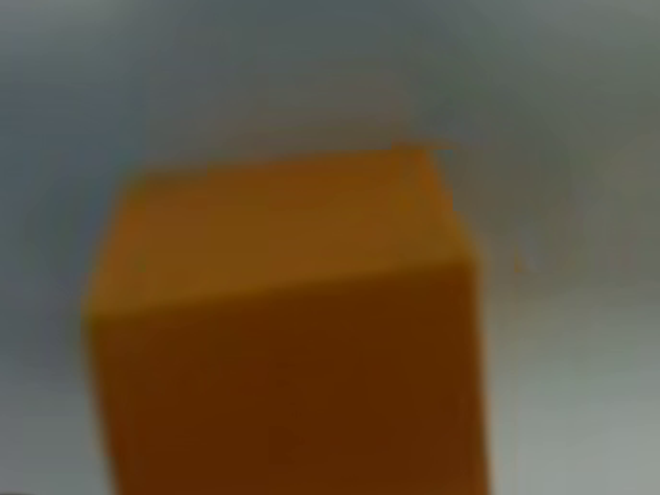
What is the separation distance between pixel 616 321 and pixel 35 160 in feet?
0.286

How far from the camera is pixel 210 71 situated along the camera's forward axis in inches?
6.10

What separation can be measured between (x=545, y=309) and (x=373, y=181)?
4.0 cm

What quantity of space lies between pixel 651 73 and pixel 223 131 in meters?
0.059

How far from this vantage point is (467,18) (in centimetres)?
15.4

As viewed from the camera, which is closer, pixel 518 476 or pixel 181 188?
pixel 181 188

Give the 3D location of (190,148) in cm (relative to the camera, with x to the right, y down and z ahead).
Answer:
(-1.9, -1.3, 15.9)

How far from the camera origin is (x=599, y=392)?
0.587ft

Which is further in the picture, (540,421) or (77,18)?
(540,421)

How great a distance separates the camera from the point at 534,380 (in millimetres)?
178

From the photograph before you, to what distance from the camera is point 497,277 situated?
0.558 ft

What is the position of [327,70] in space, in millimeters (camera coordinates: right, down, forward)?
(0, -24, 156)

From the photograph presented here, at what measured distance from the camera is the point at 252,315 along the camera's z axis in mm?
118

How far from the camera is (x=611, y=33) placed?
15.5 cm

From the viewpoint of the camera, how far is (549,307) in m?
0.173

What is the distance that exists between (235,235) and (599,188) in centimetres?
5.8

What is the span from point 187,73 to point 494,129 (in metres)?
0.042

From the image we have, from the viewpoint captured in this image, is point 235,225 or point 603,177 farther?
point 603,177

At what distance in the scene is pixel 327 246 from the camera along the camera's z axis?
0.128m

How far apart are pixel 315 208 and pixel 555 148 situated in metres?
0.041

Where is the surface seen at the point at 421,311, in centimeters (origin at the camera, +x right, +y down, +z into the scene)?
(0.9, 0.7, 12.0)
